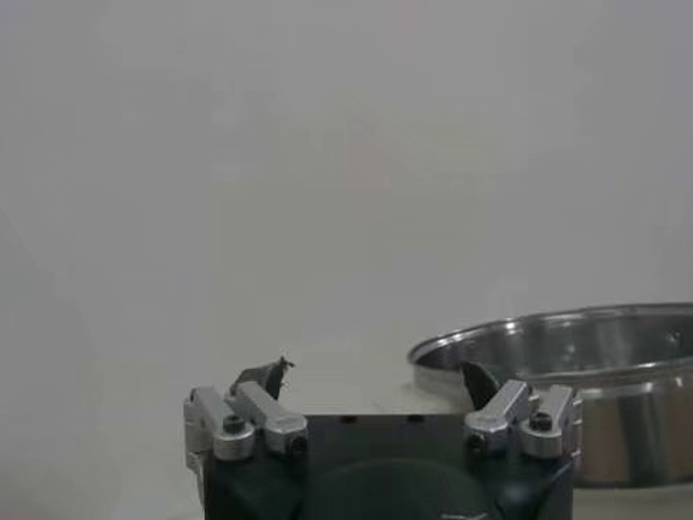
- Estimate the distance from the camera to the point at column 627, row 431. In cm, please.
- 28.7 centimetres
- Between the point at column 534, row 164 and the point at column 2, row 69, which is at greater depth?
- the point at column 534, row 164
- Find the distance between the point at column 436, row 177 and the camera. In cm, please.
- 75.3 centimetres
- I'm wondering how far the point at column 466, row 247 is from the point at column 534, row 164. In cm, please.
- 18.6 centimetres
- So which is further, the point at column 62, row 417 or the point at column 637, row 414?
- the point at column 62, row 417
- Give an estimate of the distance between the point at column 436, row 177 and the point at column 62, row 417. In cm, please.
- 67.0 centimetres
